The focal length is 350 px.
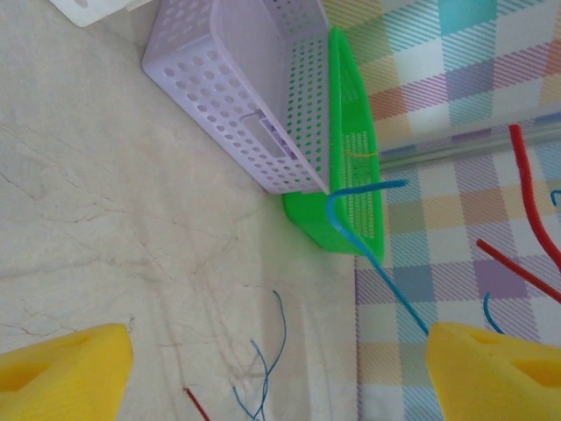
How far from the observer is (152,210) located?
0.275 metres

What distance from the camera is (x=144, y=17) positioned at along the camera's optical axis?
29.8cm

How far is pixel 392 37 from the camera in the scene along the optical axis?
0.633 m

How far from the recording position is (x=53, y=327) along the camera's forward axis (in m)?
0.194

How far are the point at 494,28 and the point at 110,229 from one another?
2.327ft

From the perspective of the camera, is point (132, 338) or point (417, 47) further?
point (417, 47)

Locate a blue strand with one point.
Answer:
(368, 254)

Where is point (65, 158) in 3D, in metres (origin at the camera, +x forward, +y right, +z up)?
(0.216, -0.133, 0.034)

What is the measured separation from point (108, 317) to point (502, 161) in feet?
3.028

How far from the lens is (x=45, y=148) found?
20.6cm

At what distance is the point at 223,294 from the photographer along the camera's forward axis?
0.342 metres

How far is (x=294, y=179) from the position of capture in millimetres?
412

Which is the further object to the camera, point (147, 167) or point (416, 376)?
point (416, 376)

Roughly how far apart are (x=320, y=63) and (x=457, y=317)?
596 mm

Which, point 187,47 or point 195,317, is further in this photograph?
point 195,317

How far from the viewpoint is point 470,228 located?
2.638 ft

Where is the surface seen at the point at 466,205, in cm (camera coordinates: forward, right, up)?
(83.0, 46.4, 1.4)

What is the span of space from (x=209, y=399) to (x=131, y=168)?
208 millimetres
